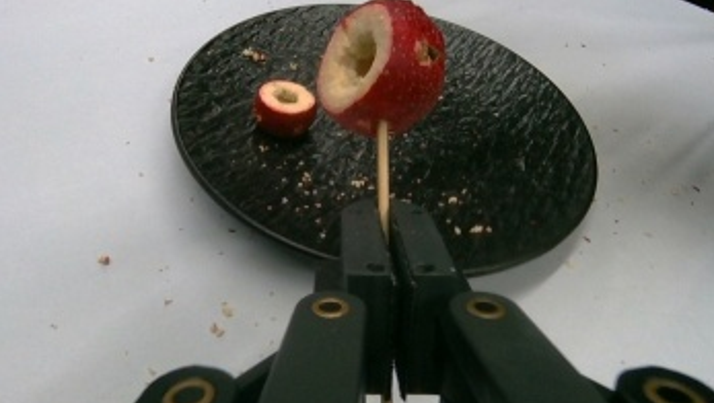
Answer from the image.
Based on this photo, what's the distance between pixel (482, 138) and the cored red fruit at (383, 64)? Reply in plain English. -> roughly 170 millimeters
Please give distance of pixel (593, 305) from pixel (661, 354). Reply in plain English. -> That's roughly 29 millimeters.
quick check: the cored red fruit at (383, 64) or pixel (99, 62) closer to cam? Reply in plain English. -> The cored red fruit at (383, 64) is closer.
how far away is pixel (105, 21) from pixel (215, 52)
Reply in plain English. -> Straight line: 103 millimeters.
